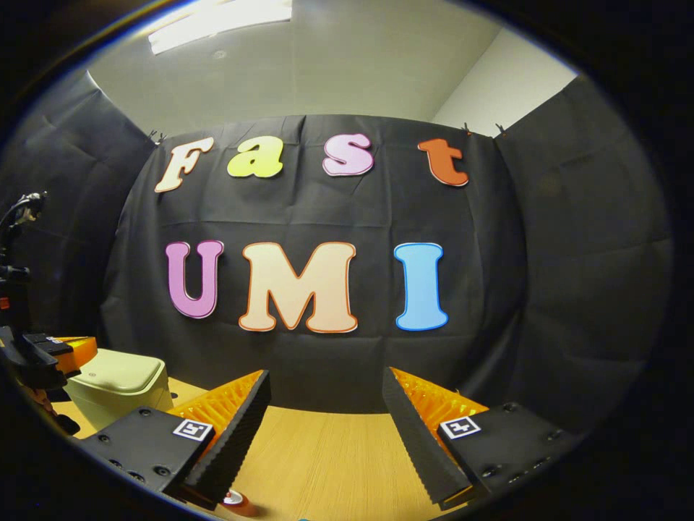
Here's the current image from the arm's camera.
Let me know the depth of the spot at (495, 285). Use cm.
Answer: about 70.0 cm
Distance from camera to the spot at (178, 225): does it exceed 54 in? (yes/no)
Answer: no
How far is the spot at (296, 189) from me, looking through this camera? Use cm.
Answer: about 78.5 cm
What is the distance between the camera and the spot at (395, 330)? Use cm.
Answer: about 66.9 cm
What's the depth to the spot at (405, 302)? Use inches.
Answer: about 26.9 in
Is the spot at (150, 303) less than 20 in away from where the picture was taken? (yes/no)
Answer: no
